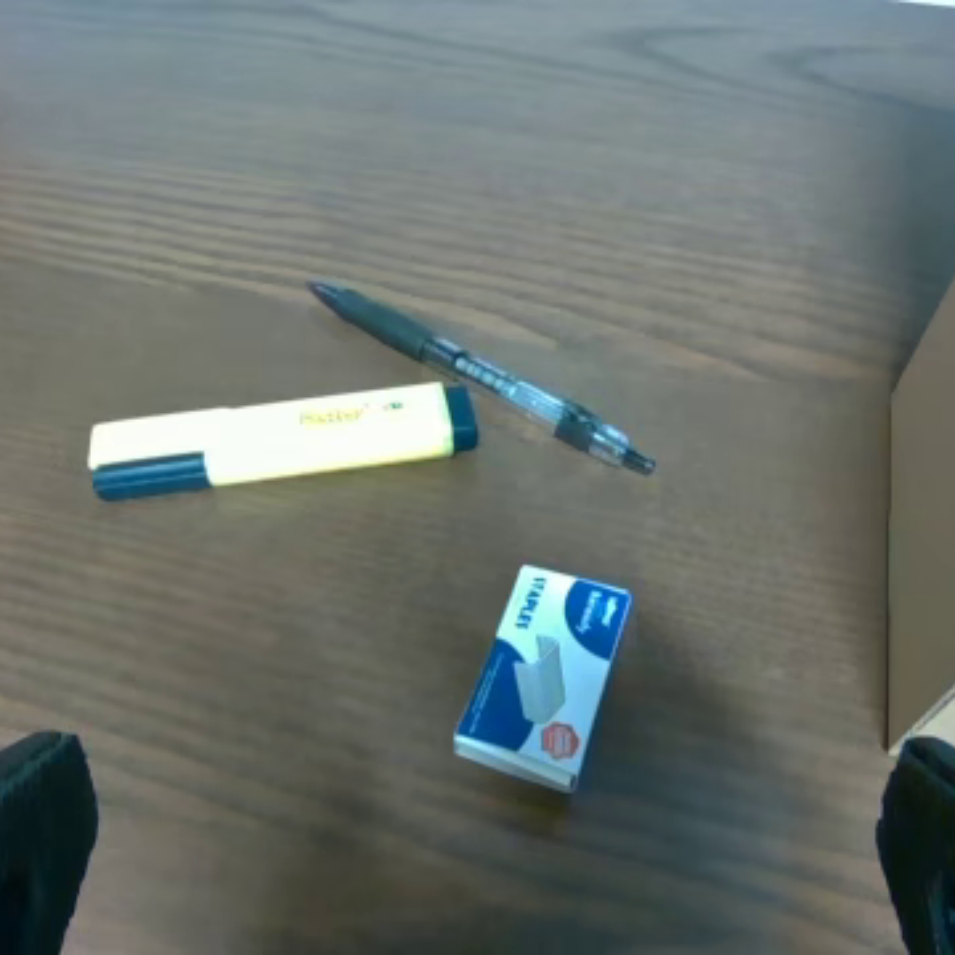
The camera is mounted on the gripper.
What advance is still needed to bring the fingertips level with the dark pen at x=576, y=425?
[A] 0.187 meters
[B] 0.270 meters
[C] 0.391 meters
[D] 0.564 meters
A
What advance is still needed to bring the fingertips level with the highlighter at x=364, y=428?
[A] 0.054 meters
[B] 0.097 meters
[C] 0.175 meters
C
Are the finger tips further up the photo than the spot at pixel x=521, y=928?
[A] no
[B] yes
B
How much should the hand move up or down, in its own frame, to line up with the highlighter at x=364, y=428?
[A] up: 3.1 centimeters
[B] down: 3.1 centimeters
B
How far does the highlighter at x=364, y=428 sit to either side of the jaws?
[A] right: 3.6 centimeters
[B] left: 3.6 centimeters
B
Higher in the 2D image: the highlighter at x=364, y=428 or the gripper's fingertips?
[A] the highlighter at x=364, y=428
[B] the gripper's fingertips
A
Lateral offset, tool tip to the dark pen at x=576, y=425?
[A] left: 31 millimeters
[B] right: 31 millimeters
B
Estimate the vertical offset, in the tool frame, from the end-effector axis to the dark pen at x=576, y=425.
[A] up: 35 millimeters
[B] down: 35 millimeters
B
